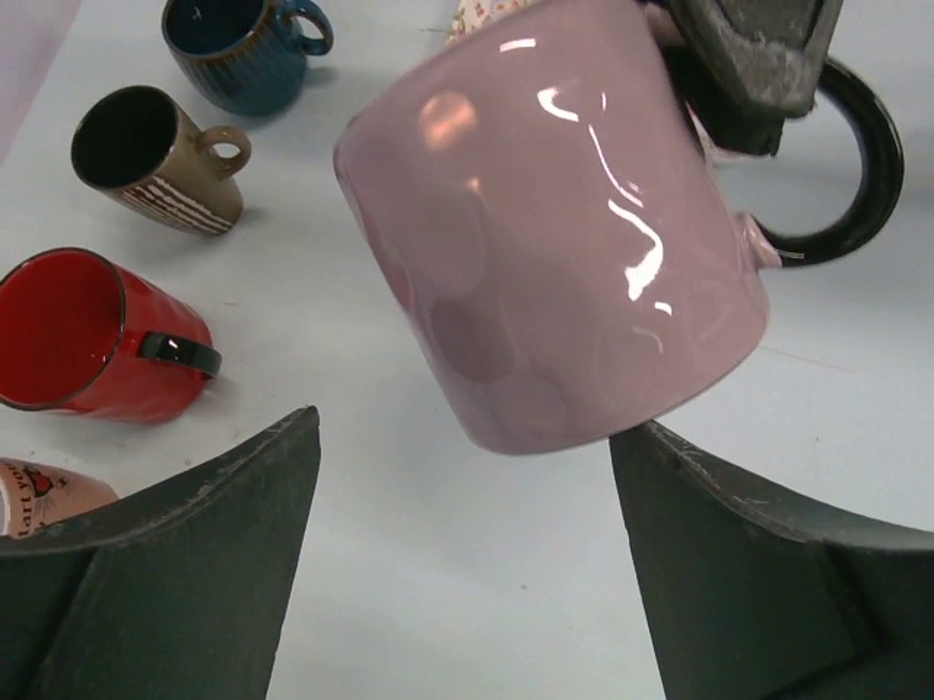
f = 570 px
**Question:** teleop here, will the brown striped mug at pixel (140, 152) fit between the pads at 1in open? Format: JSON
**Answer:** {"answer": false}

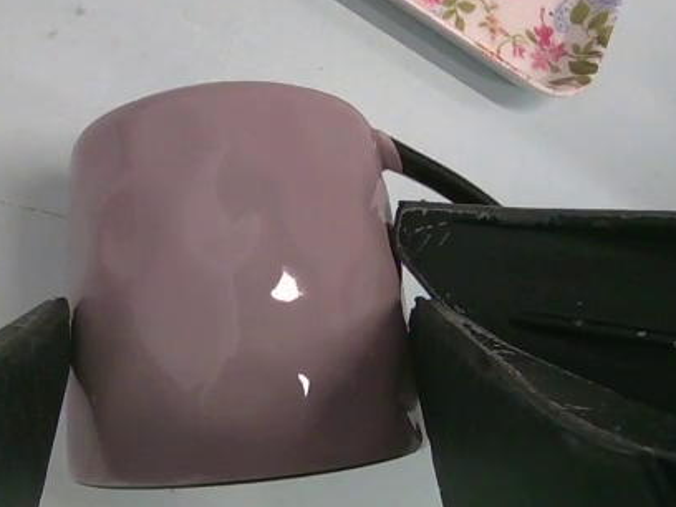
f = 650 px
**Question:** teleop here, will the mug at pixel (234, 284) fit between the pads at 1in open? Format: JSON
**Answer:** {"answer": false}

